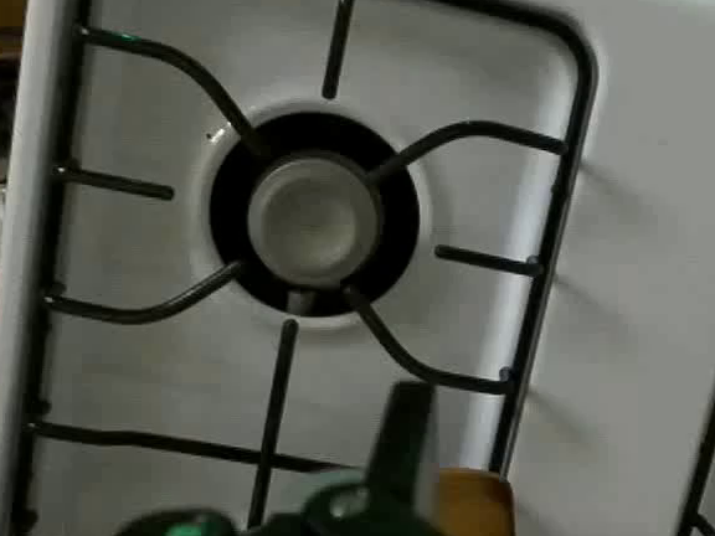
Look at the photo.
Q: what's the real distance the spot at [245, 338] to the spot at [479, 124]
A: Roughly 15.9 centimetres.
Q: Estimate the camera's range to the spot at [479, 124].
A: Roughly 43.9 centimetres.
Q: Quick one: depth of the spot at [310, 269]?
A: Roughly 44.8 centimetres.
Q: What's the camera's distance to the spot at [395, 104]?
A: Roughly 44.7 centimetres.
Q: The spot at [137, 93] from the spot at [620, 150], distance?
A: Roughly 22.8 centimetres.
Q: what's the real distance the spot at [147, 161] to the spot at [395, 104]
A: Roughly 12.1 centimetres.
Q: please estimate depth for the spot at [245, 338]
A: Roughly 47.3 centimetres.
